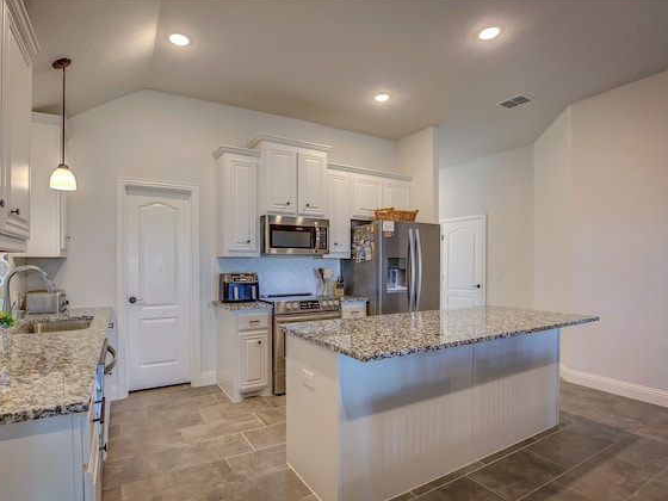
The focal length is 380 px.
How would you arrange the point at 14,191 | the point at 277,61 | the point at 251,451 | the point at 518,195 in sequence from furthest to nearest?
the point at 518,195 > the point at 277,61 > the point at 251,451 > the point at 14,191

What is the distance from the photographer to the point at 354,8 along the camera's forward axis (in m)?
2.54

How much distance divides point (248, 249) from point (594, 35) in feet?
11.1

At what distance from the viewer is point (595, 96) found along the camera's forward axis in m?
3.99

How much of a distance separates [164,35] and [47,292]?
228 centimetres

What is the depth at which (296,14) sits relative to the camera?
2610 millimetres

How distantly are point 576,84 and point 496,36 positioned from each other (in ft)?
4.54

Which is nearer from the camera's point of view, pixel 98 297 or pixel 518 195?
pixel 98 297

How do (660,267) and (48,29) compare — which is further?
(660,267)

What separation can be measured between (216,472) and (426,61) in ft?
11.4

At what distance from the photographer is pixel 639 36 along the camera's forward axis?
9.83 feet

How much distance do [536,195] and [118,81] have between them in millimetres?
5025

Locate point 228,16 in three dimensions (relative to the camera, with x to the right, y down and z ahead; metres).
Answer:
(-0.74, -1.64, 2.61)

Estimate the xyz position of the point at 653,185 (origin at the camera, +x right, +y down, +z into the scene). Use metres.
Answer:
(2.92, -0.60, 3.63)

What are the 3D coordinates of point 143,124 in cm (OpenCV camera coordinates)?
(-191, -126, 369)

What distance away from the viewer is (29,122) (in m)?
1.74

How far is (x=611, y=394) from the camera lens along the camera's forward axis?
3.82 metres

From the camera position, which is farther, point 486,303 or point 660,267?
point 486,303

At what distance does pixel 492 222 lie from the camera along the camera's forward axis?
5.91 metres

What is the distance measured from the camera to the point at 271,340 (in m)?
3.68

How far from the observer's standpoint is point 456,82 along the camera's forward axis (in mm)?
3661

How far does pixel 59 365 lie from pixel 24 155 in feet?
3.15

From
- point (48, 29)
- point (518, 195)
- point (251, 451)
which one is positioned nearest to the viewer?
point (48, 29)
